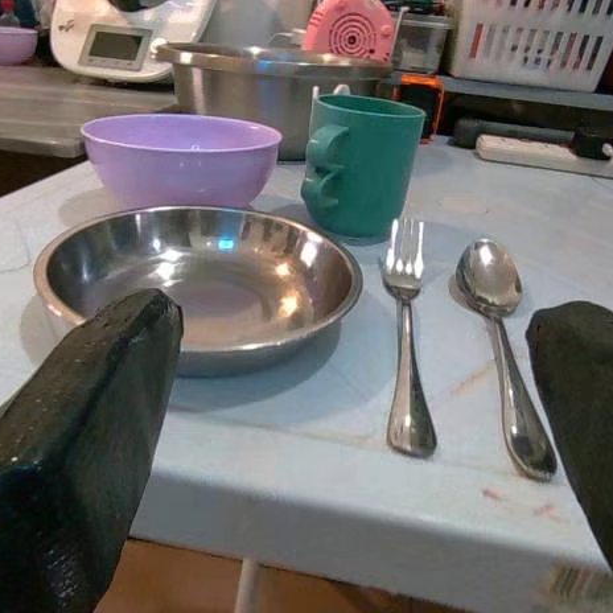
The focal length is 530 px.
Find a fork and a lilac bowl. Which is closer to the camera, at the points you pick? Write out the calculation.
Fork: pixel (411, 435), depth ≈ 21.2 cm
Lilac bowl: pixel (156, 157), depth ≈ 32.2 cm
Compare the depths: 21.2 < 32.2
Answer: fork
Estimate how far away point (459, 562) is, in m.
0.178
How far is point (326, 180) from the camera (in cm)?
34.6
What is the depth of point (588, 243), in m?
0.446
